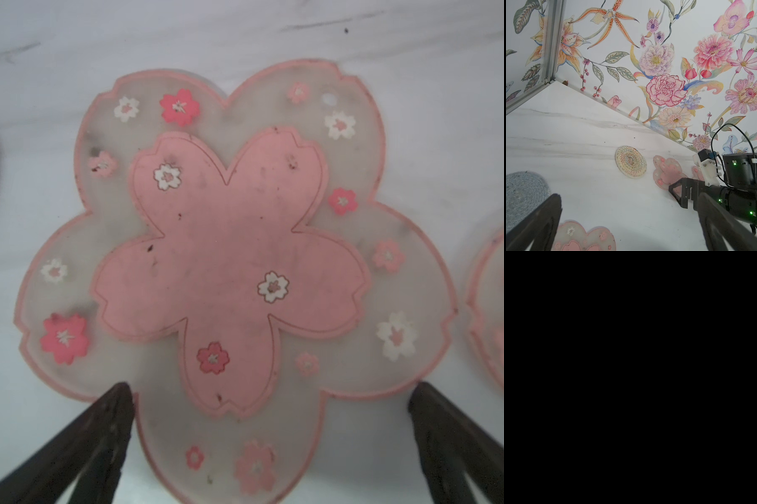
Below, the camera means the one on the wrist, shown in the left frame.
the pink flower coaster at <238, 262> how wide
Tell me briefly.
14.8 cm
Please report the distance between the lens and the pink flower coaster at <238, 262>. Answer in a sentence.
That's 10.4 cm.
